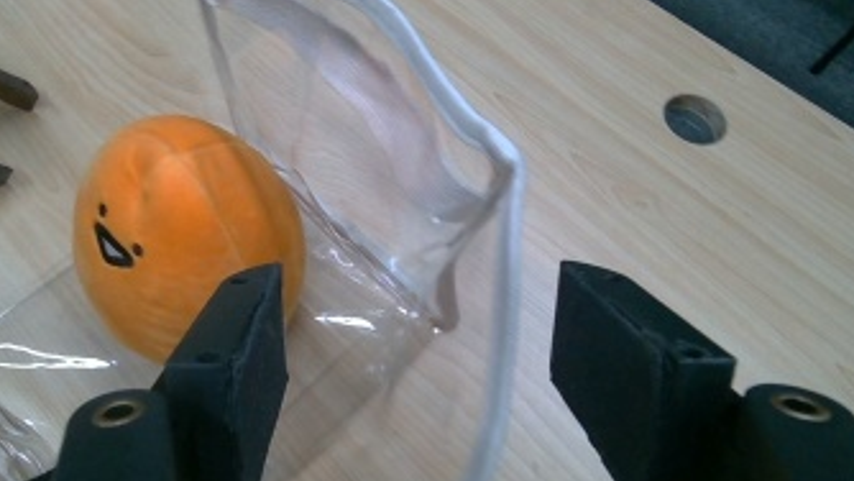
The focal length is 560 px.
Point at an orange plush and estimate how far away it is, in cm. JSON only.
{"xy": [187, 211], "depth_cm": 24.1}
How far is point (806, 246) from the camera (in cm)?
38.7
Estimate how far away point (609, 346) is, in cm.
8.3
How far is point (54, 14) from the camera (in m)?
0.452
